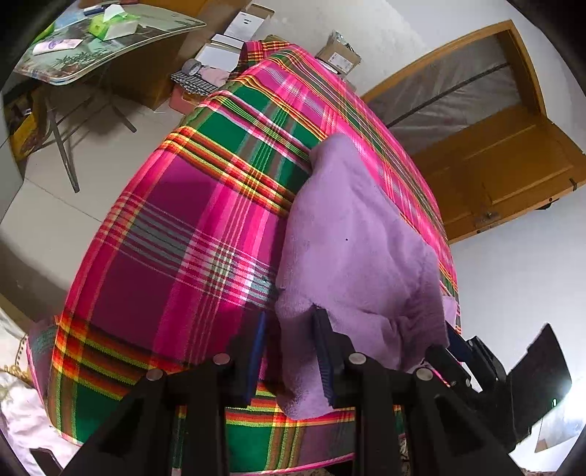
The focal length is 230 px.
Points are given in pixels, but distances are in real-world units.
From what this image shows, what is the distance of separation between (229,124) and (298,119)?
108 mm

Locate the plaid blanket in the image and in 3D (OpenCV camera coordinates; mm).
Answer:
(183,238), at (-58, -9, 116)

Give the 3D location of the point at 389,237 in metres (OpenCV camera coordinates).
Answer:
(0.102, -0.018, 0.212)

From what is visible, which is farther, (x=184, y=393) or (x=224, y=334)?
(x=224, y=334)

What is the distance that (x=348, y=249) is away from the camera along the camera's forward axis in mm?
171

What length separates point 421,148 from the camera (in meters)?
1.620

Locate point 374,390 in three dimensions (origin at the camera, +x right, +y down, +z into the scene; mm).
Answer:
(29, 45, 62)

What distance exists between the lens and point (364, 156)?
0.329 m

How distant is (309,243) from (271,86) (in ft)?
0.743

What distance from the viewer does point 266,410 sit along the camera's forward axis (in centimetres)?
11.2

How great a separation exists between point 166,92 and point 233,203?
115.8 cm

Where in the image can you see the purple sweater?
(352, 256)

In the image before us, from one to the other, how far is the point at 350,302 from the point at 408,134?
6.569 ft

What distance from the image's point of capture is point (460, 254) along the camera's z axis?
41.22 inches

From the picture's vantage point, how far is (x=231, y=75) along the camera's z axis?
0.513 meters

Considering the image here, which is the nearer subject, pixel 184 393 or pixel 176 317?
pixel 184 393

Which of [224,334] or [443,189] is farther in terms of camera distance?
[443,189]

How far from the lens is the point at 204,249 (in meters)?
0.122

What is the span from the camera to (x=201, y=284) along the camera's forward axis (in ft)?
0.375
